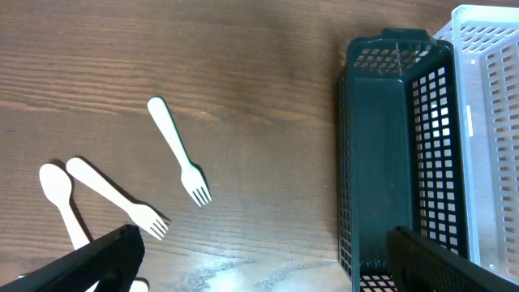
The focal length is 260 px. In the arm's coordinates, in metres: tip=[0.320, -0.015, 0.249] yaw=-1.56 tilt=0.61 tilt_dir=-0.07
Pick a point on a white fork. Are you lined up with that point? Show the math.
White fork: at (191, 178)
Spot straight below the gripper: (249, 200)
Error right in the picture: about -0.076 m
Error up in the picture: about 0.028 m
Picture right, in the arm's axes = (cos(yaw), sin(yaw)) = (cos(-1.56), sin(-1.56)) = (0.011, -1.000)
Picture up, in the arm's axes = (-sin(yaw), cos(yaw)) = (1.000, 0.011)
Move = error right * picture right + error up * picture up = -0.076 * (0.011, -1.000) + 0.028 * (1.000, 0.011) = (0.027, 0.076) m
Goal = tip + move = (0.320, -0.015) + (0.027, 0.076) = (0.347, 0.061) m
Length of the move = sqrt(0.027^2 + 0.076^2) = 0.081 m
Lined up (within 0.02 m)? 0.081 >= 0.02, so no
